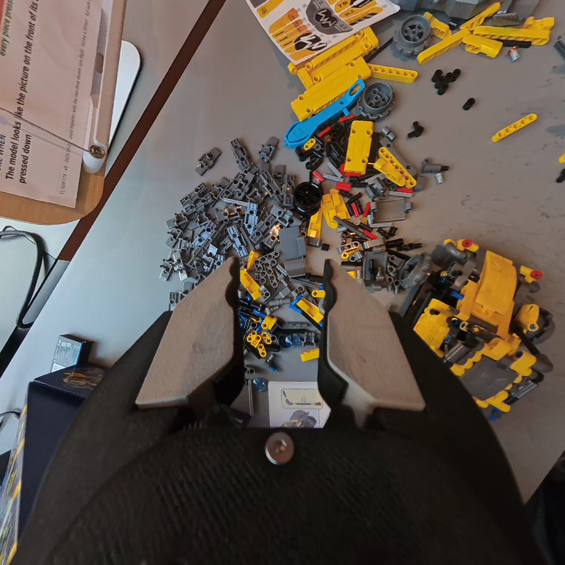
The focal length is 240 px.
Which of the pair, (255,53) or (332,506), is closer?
(332,506)

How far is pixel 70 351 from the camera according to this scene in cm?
29.6

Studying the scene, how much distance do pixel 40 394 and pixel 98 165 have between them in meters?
0.23

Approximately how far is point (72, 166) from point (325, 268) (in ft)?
0.86

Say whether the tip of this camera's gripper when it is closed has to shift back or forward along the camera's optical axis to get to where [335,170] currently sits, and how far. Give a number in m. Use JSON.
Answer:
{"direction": "forward", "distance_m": 0.115}

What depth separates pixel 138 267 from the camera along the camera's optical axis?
302mm

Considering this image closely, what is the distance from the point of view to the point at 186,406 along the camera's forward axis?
6.2 cm

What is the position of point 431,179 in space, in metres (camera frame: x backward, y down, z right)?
(-0.260, -0.112, 0.163)

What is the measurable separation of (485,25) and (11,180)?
48.2cm

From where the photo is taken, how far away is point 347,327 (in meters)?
0.09

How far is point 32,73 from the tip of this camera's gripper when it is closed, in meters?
0.27

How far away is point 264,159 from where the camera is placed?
0.930 ft

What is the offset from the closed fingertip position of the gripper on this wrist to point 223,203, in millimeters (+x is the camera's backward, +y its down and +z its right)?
(-136, -81, -72)

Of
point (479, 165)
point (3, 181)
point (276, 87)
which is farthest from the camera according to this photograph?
point (276, 87)

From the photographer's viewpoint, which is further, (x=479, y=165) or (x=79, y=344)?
(x=79, y=344)

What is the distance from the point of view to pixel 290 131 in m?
0.27

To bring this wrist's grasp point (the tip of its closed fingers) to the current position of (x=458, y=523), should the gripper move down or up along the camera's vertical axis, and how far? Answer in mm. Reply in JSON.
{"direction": "down", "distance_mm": 56}

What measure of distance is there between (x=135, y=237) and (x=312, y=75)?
284 millimetres

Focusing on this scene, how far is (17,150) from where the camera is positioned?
0.649 ft

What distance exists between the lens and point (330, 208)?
269 millimetres

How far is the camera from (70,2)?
213 millimetres

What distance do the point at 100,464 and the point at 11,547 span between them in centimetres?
16.5

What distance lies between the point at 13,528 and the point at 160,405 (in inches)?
6.84

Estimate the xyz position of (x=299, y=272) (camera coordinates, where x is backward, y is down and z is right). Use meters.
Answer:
(-0.261, -0.011, 0.019)

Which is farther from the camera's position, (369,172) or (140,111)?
(140,111)

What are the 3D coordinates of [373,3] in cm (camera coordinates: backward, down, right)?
(-26.6, -31.3, 10.2)

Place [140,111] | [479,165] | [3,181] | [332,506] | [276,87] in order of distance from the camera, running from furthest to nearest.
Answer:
[140,111]
[276,87]
[479,165]
[3,181]
[332,506]
